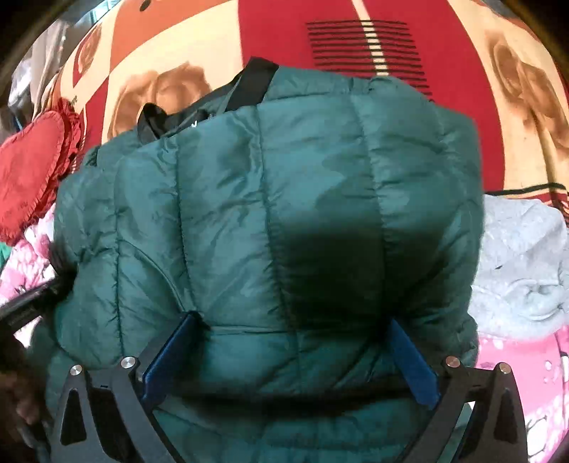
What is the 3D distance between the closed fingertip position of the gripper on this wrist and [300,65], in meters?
0.214

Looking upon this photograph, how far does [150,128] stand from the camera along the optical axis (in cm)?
16.1

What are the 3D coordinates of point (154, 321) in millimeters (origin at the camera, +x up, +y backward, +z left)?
(-40, -105, 75)

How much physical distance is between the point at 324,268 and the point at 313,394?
60mm

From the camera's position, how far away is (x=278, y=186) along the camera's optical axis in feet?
0.322

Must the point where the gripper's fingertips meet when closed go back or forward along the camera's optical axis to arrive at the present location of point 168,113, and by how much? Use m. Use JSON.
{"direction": "forward", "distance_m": 0.061}

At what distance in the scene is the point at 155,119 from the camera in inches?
6.57

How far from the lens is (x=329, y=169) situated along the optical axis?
0.094m

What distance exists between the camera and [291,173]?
0.320 feet

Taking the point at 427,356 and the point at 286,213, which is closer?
the point at 427,356

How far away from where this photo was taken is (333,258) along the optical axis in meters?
0.094

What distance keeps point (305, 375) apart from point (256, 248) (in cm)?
6.3

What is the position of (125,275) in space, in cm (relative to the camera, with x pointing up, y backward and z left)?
(-1.5, -11.1, 10.1)

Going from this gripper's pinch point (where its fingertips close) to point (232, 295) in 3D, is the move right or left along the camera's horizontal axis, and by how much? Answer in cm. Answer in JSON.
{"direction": "left", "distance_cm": 2.6}

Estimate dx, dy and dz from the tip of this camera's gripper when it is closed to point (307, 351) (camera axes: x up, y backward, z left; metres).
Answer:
(-0.009, 0.036, -0.009)

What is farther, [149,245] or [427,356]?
[149,245]

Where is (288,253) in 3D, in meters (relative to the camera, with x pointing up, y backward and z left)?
(-0.001, -0.096, -0.001)

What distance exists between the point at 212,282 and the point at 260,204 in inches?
1.73

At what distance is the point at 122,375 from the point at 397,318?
0.116 m

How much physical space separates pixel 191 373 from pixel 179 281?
0.050m

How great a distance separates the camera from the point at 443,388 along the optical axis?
4.8 centimetres

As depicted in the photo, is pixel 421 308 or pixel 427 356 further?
pixel 421 308

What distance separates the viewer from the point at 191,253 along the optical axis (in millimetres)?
107

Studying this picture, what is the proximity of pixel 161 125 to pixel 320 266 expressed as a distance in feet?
0.679

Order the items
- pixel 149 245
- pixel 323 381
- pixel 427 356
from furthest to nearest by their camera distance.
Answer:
pixel 149 245 > pixel 323 381 > pixel 427 356

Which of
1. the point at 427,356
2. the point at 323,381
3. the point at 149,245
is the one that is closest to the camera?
the point at 427,356

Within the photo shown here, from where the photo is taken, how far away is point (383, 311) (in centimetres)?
9.6
